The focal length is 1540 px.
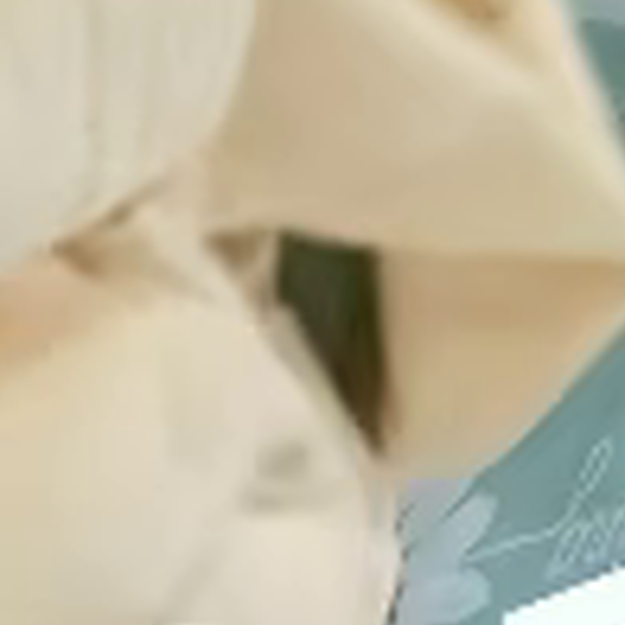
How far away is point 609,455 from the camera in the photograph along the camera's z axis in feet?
1.514

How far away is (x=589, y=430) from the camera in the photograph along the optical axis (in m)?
0.450

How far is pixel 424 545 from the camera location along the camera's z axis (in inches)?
15.07

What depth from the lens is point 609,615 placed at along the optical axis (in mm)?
471

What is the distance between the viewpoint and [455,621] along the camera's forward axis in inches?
15.71

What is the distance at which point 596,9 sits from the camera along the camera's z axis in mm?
427
